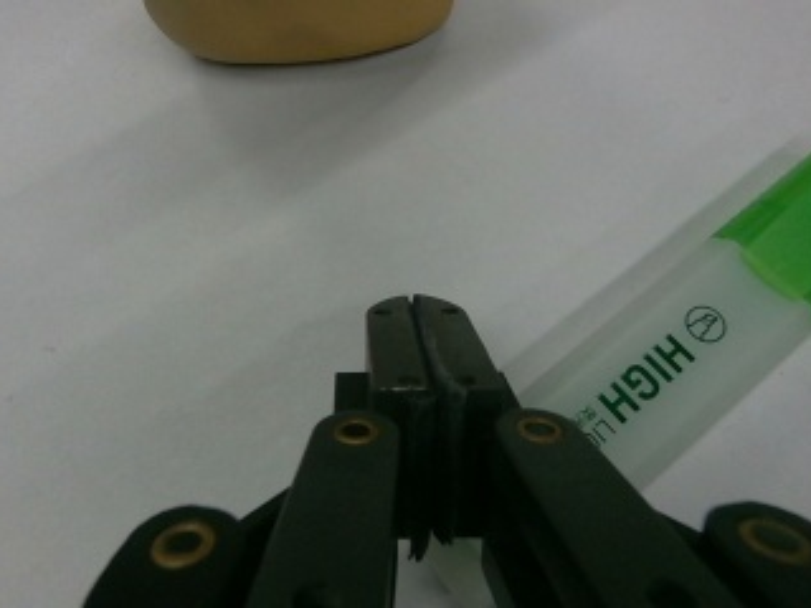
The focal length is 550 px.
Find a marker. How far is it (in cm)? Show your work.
Pixel: (670, 361)
Endpoints: (690, 253), (779, 360)
Size in pixels = sqrt((779 - 690)^2 + (360 - 253)^2) = 139 px
True size ≈ 2.7 cm
Depth = focal length * true size / size in pixels = 550 * 2.7 / 139 = 10.7 cm
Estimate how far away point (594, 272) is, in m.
0.121
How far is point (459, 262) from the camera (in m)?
0.124
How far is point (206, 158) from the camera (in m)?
0.138
